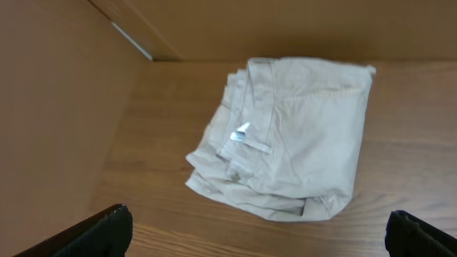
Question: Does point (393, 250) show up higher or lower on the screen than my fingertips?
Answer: Point (393, 250) is lower in the picture.

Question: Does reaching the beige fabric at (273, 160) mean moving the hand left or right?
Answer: Relative to the end effector, the beige fabric at (273, 160) falls on the right.

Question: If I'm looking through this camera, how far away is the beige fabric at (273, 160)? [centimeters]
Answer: From the lens, the beige fabric at (273, 160) is about 45.0 cm away.

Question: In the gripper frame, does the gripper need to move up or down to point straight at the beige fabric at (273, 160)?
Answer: For pointing at the beige fabric at (273, 160), the required vertical shift in gripper coordinates is down.

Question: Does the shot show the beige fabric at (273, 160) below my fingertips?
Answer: No.

